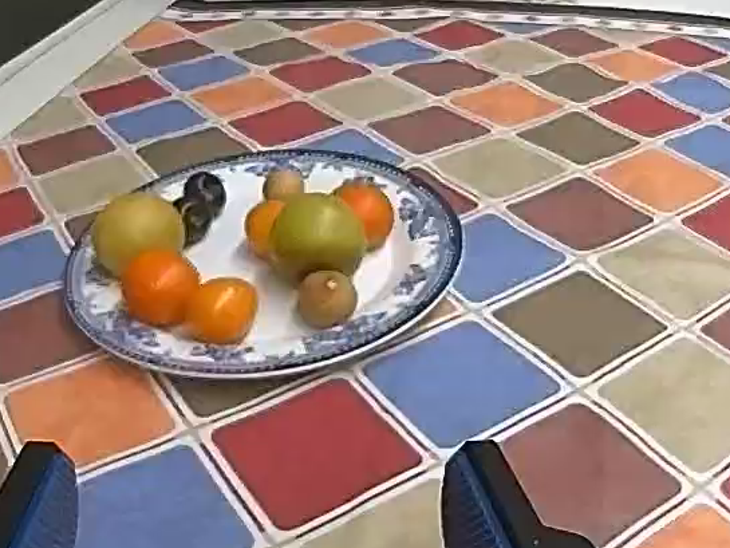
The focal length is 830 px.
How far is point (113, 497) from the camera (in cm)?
32.4
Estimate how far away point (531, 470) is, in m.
0.31
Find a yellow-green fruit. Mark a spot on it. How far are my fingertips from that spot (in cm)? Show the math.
Where the fingertips would meet: at (266, 464), depth ≈ 12.9 cm
Yellow-green fruit: at (138, 224), depth ≈ 43.0 cm
Forward = object depth - fingertip depth = 43.0 - 12.9 = 30.1 cm
Right of the fingertips ≈ -6.4 cm
Down from the fingertips ≈ -4.3 cm
Total distance = sqrt(forward^2 + right^2 + down^2) = sqrt(30.1^2 + (-6.4)^2 + (-4.3)^2) = 31.1 cm
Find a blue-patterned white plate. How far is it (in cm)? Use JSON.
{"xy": [398, 278], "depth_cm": 42.1}
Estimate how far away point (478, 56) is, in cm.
69.7
